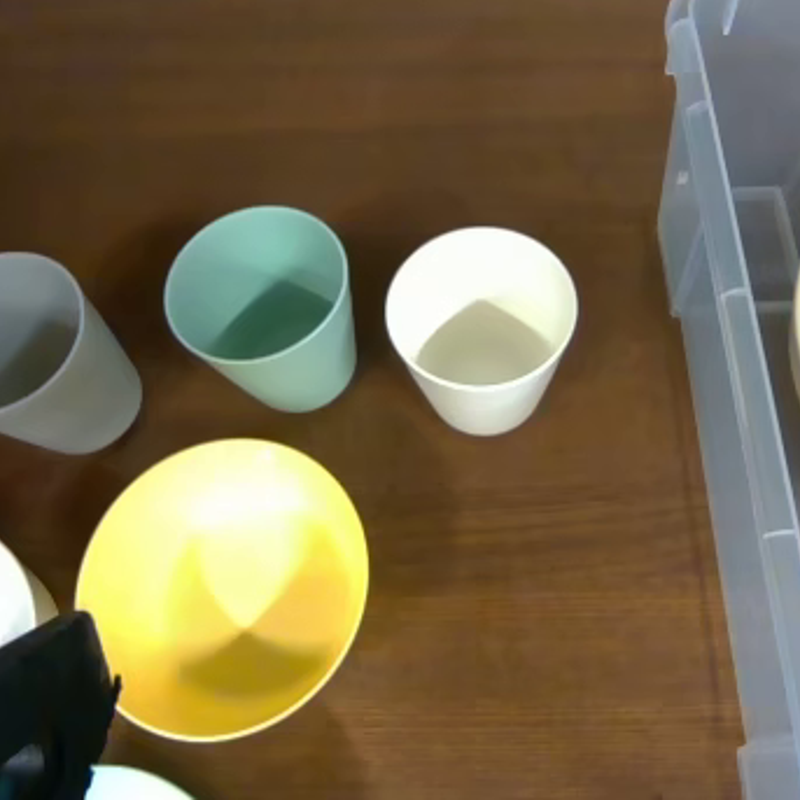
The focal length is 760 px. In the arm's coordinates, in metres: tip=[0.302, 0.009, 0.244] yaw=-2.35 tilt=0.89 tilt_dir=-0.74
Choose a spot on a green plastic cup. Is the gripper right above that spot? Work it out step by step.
Green plastic cup: at (260, 278)
Going straight down, the gripper lands at: (500, 708)
Offset right in the image ~ -0.115 m
Offset up in the image ~ 0.189 m
Image right, in the arm's axes = (cos(yaw), sin(yaw)) = (cos(-2.35), sin(-2.35)) = (-0.703, -0.711)
Image up, in the arm's axes = (-sin(yaw), cos(yaw)) = (0.711, -0.703)
Move = offset right * image right + offset up * image up = -0.115 * (-0.703, -0.711) + 0.189 * (0.711, -0.703) = (0.215, -0.051) m
Target = tip + move = (0.302, 0.009) + (0.215, -0.051) = (0.517, -0.042) m
Length of the move = sqrt(0.215**2 + (-0.051)**2) = 0.221 m
Lined up (within 0.02 m)? 0.221 >= 0.02, so no
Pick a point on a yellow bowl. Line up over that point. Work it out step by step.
Yellow bowl: at (225, 563)
Going straight down, the gripper lands at: (500, 708)
Offset right in the image ~ -0.128 m
Offset up in the image ~ 0.061 m
Image right, in the arm's axes = (cos(yaw), sin(yaw)) = (cos(-2.35), sin(-2.35)) = (-0.703, -0.711)
Image up, in the arm's axes = (-sin(yaw), cos(yaw)) = (0.711, -0.703)
Move = offset right * image right + offset up * image up = -0.128 * (-0.703, -0.711) + 0.061 * (0.711, -0.703) = (0.133, 0.048) m
Target = tip + move = (0.302, 0.009) + (0.133, 0.048) = (0.435, 0.057) m
Length of the move = sqrt(0.133**2 + 0.048**2) = 0.141 m
Already lined up (within 0.02 m)? 0.141 >= 0.02, so no
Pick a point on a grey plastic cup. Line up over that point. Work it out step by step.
Grey plastic cup: at (17, 367)
Going straight down, the gripper lands at: (500, 708)
Offset right in the image ~ -0.230 m
Offset up in the image ~ 0.146 m
Image right, in the arm's axes = (cos(yaw), sin(yaw)) = (cos(-2.35), sin(-2.35)) = (-0.703, -0.711)
Image up, in the arm's axes = (-sin(yaw), cos(yaw)) = (0.711, -0.703)
Move = offset right * image right + offset up * image up = -0.230 * (-0.703, -0.711) + 0.146 * (0.711, -0.703) = (0.265, 0.061) m
Target = tip + move = (0.302, 0.009) + (0.265, 0.061) = (0.567, 0.070) m
Length of the move = sqrt(0.265**2 + 0.061**2) = 0.272 m
Already lined up (within 0.02 m)? 0.272 >= 0.02, so no
